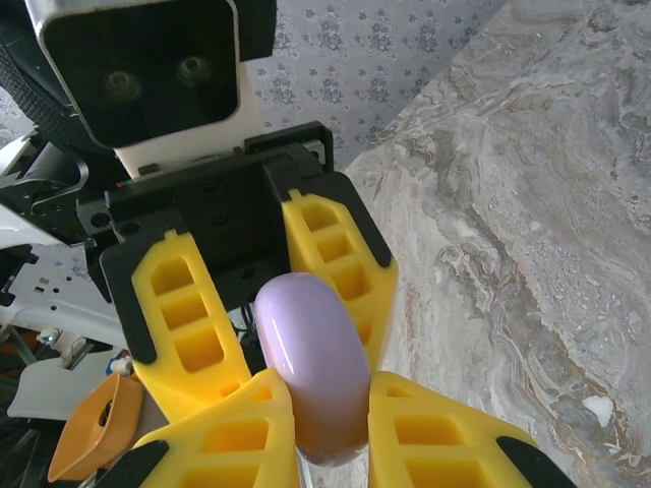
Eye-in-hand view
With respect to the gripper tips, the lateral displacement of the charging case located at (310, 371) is 0.4 cm to the left.
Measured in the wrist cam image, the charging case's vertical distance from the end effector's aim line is 1.4 cm up.
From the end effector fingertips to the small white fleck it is 30.2 cm.
